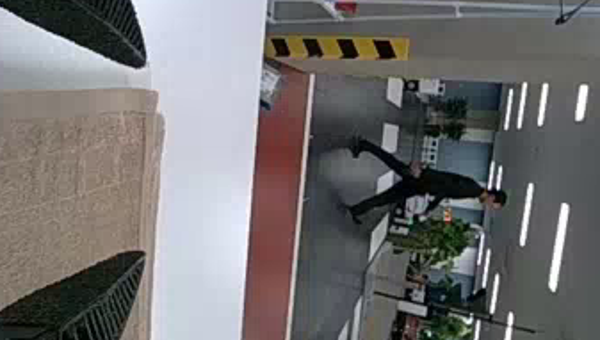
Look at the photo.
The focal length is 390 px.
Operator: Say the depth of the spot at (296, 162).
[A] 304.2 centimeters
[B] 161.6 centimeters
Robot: A
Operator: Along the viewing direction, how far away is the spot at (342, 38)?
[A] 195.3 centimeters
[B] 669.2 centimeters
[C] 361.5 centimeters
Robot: A
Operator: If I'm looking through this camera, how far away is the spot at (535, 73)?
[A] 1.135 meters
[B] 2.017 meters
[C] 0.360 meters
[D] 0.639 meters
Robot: B
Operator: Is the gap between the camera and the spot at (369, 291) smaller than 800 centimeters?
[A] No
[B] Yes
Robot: B
